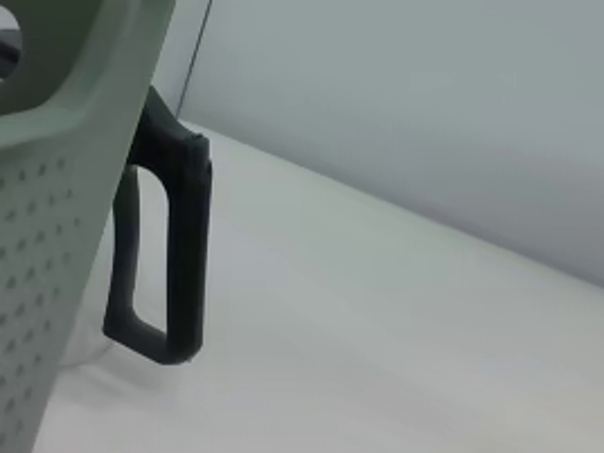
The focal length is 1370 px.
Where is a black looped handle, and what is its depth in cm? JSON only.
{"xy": [165, 149], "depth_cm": 51.9}
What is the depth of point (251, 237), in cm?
77.6
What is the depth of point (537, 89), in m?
0.89
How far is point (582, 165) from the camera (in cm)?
88.4
